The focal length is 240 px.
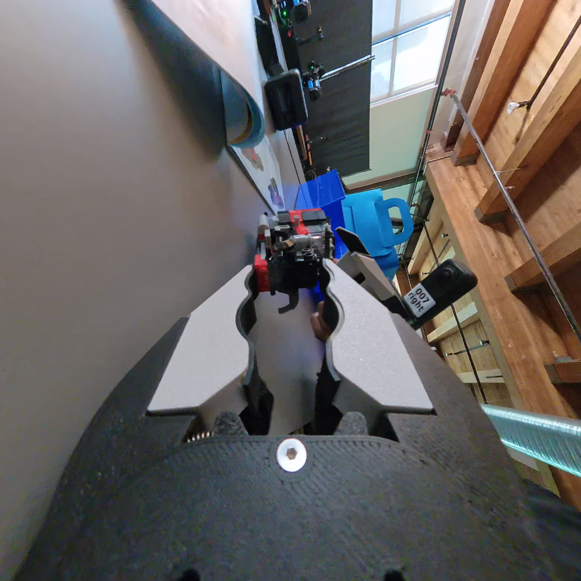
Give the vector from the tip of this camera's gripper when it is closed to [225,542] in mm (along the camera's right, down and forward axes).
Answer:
(-11, 57, -113)

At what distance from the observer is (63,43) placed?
79mm

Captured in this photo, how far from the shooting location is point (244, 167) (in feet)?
0.743

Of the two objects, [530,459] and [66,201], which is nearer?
[66,201]

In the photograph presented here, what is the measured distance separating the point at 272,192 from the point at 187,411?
1.016 ft

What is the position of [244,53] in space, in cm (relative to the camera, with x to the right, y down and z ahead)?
(-3.2, -16.4, 16.8)

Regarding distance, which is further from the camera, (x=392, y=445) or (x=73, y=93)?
(x=73, y=93)

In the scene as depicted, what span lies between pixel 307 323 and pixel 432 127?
5.067 meters

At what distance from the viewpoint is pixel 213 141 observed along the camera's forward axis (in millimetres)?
177

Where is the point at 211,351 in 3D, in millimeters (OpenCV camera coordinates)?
(-26, 20, 79)

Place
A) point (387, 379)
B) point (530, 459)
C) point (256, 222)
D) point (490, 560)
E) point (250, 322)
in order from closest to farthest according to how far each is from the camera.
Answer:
1. point (490, 560)
2. point (387, 379)
3. point (250, 322)
4. point (256, 222)
5. point (530, 459)

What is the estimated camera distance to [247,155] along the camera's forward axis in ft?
0.801

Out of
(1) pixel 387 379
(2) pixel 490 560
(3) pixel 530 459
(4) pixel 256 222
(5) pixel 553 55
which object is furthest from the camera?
(3) pixel 530 459

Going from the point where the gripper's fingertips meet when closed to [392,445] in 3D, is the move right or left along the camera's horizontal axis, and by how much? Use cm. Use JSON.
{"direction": "right", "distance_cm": 2.1}

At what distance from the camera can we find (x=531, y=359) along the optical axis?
3.155 m

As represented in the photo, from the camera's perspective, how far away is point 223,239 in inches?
6.56

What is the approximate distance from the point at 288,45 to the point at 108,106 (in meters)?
2.686

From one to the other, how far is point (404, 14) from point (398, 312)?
14.996 feet

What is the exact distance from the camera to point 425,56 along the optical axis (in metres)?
3.408

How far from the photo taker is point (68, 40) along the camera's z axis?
0.265ft

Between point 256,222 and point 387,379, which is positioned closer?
point 387,379

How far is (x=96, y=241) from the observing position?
0.257ft

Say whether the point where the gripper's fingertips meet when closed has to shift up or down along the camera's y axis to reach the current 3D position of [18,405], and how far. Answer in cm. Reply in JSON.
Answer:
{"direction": "down", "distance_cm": 4.2}

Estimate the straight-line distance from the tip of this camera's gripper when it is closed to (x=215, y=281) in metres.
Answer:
0.047

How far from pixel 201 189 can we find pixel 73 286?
100 millimetres

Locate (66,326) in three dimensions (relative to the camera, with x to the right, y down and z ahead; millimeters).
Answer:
(-61, 10, 66)

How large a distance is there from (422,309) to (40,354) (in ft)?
1.145
